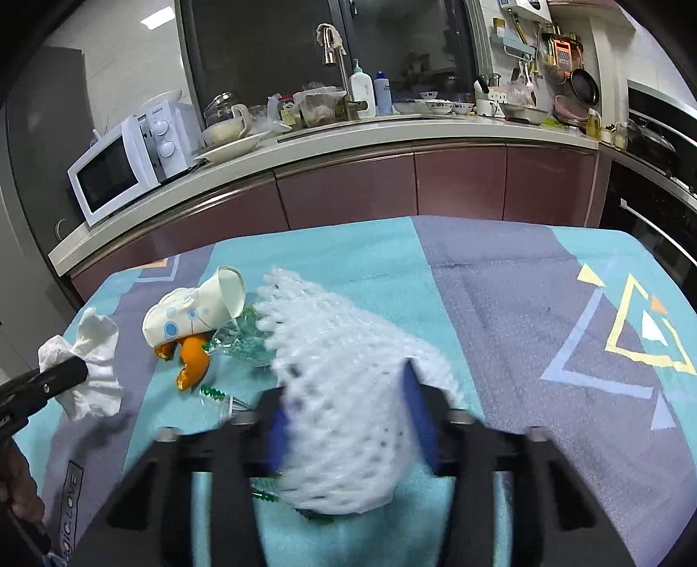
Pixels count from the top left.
The distance between the lens and pixel (232, 281) is 20.5 centimetres.
The distance between the lens and pixel (394, 322) is 19.2 centimetres.
The distance between the lens and pixel (529, 385) is 13.4 centimetres.
The distance between the lens and pixel (393, 226) is 28.5 centimetres.
The distance between the lens and pixel (162, 130) is 51.2 centimetres.
